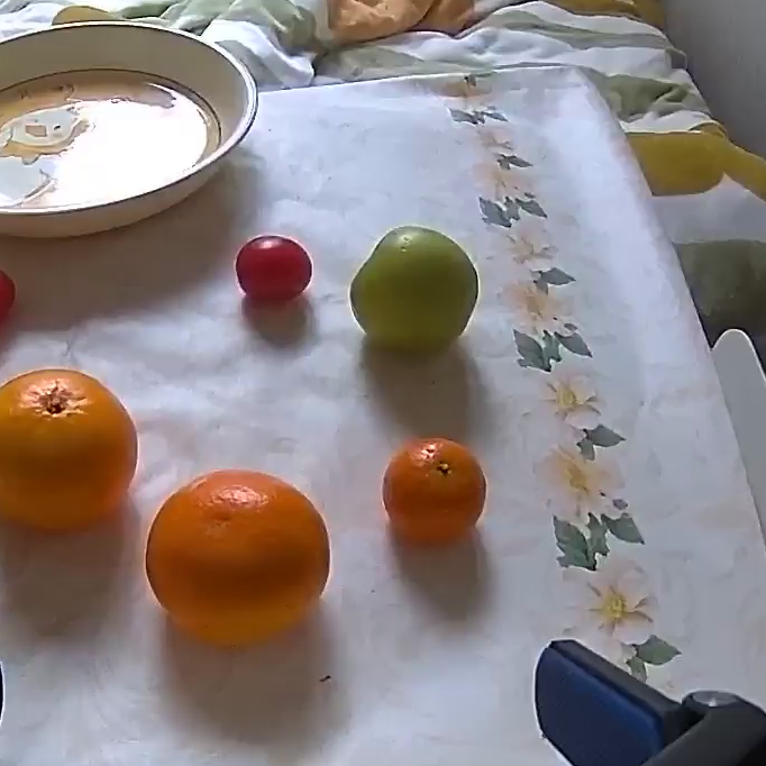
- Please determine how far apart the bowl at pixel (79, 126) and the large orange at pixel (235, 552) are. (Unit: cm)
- Around 29.4 cm.
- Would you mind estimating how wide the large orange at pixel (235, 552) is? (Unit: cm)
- Around 5.6 cm.
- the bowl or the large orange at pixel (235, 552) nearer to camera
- The large orange.
